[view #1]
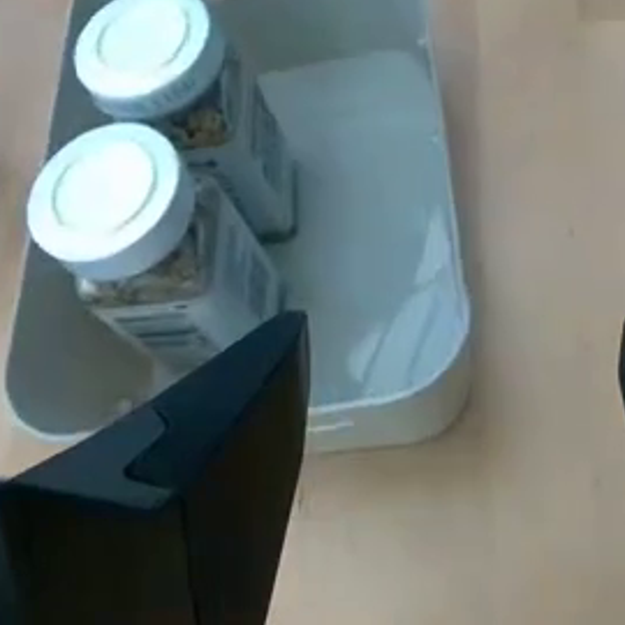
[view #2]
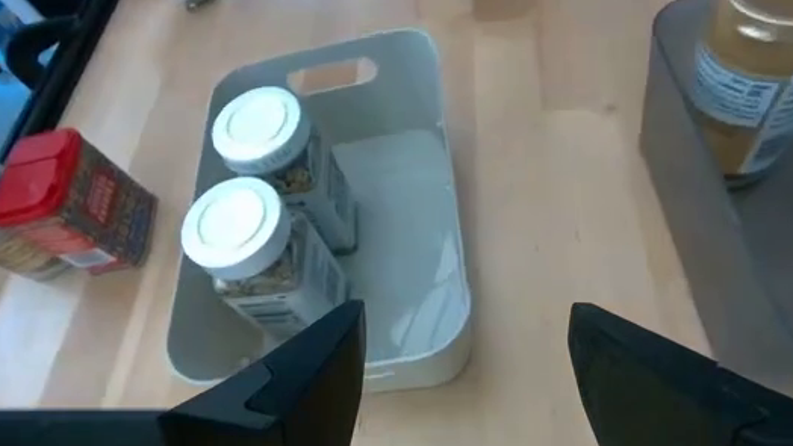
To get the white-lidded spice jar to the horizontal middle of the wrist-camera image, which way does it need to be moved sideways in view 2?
right
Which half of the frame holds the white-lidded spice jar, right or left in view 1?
left
